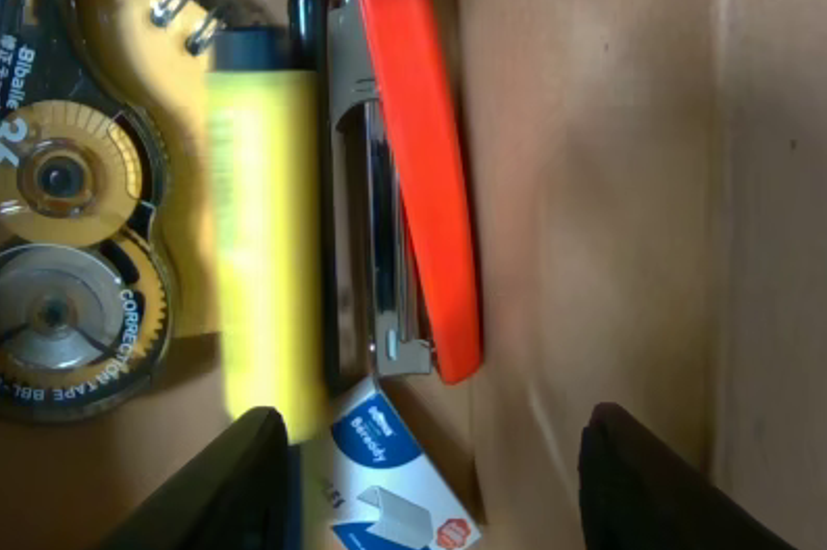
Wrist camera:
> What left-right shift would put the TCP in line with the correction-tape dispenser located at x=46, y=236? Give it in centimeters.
Left: 7.3 centimeters.
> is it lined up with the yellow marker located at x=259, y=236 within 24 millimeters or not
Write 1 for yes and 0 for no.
0
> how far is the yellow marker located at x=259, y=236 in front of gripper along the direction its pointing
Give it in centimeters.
Around 5.4 centimeters.
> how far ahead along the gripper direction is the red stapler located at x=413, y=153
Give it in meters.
Around 0.071 meters.
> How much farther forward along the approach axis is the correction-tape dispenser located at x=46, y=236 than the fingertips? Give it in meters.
Around 0.044 meters.
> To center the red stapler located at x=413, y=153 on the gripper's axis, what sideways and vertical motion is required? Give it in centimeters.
Left: 0.3 centimeters and up: 2.0 centimeters.
